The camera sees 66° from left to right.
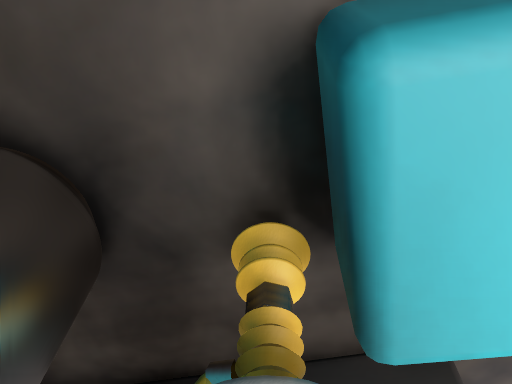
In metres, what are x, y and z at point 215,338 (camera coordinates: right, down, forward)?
(-0.017, 0.062, 0.165)

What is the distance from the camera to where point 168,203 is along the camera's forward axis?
13.1cm

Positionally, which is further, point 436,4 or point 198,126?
point 198,126

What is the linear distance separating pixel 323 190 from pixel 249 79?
0.042m

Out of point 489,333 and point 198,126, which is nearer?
point 489,333

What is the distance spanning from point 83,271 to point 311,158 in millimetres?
75

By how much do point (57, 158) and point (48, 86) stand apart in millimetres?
23

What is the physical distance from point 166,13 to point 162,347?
13.3cm

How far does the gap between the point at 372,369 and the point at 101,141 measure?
13.3 centimetres

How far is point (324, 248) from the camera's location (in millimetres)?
138

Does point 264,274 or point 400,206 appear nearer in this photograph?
point 400,206

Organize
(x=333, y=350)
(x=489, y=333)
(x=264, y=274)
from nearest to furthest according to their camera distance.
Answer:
1. (x=489, y=333)
2. (x=264, y=274)
3. (x=333, y=350)

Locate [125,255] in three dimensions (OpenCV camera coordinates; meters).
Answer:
(-0.048, 0.023, 0.143)

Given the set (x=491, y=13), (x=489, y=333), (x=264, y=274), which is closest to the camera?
(x=491, y=13)

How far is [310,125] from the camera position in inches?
4.52

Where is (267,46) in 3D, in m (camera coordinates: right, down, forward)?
(0.003, -0.039, 0.104)

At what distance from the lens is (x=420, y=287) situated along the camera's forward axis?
79 mm

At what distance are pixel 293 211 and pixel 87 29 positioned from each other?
0.080 m

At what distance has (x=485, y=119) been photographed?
61 mm

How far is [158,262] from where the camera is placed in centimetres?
14.4

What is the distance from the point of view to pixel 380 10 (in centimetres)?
7.2

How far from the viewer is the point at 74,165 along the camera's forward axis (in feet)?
0.408

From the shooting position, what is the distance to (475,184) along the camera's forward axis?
66mm
